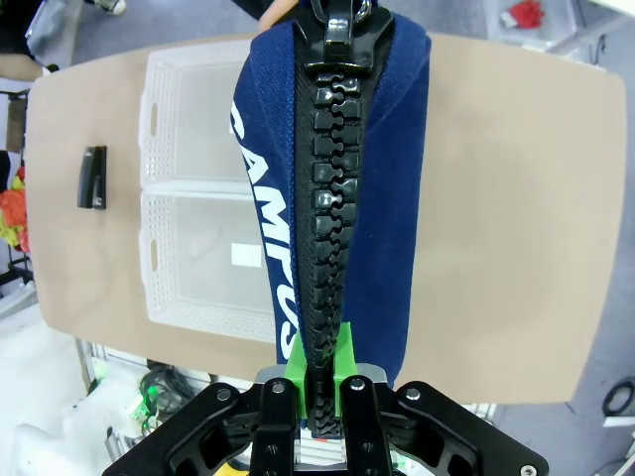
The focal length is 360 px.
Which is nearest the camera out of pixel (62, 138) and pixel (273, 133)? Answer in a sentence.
Pixel (273, 133) is in front.
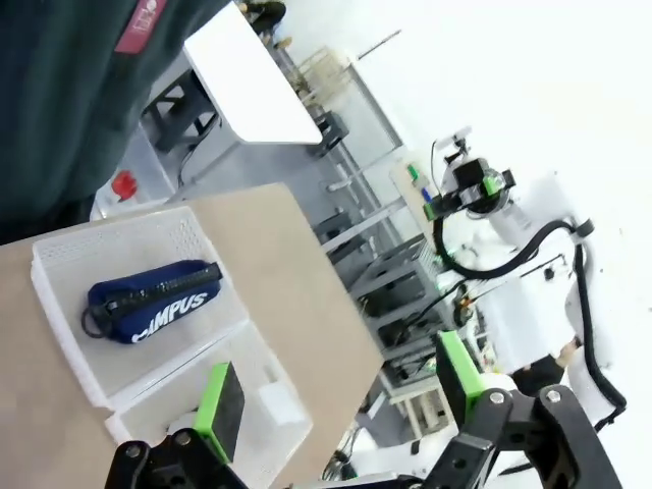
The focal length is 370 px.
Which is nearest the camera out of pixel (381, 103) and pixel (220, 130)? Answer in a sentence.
Pixel (220, 130) is in front.
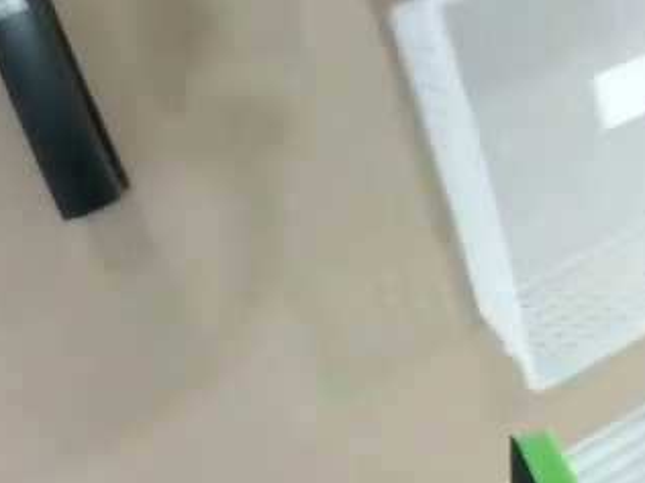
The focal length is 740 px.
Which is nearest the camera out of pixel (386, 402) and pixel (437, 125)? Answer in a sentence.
Pixel (437, 125) is in front.
